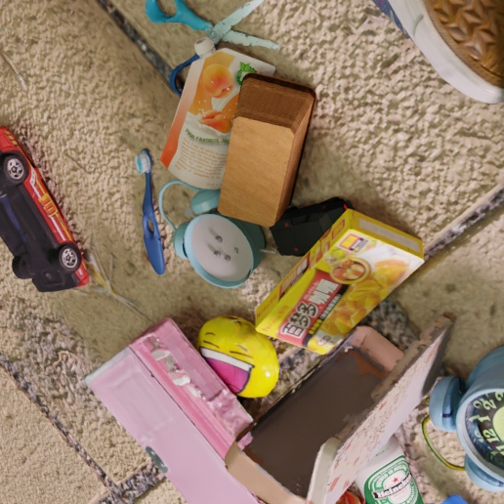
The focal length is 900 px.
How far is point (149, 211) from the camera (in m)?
0.869
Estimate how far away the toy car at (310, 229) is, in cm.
76.8
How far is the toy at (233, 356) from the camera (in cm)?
89.0
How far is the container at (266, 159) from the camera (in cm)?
73.2
